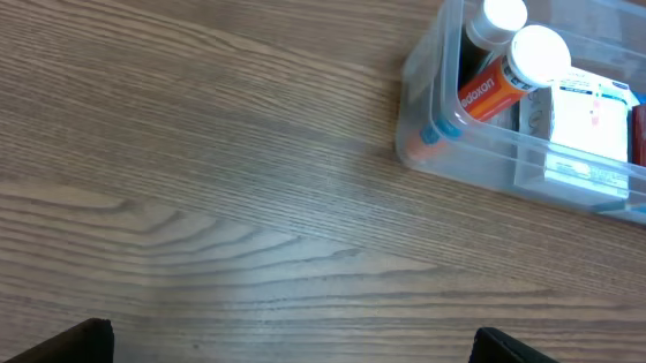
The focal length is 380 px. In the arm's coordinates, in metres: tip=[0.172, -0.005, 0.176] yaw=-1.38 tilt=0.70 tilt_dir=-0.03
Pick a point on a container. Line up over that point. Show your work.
Container: pixel (606, 28)
Spot straight below the gripper: (242, 309)
Gap right in the picture ≈ 0.264 m
Gap up in the picture ≈ 0.214 m
Picture right, in the arm's axes = (cos(yaw), sin(yaw)) = (cos(-1.38), sin(-1.38)) = (0.190, -0.982)
Picture up, in the arm's axes = (-sin(yaw), cos(yaw)) = (0.982, 0.190)
Move = gap right * picture right + gap up * picture up = 0.264 * (0.190, -0.982) + 0.214 * (0.982, 0.190) = (0.260, -0.219) m
New position = tip + move = (0.172, -0.005) + (0.260, -0.219) = (0.432, -0.224) m
Distance to move = sqrt(0.260^2 + (-0.219)^2) = 0.340 m
Lined up before the move (within 0.02 m)? 0.340 >= 0.02, so no
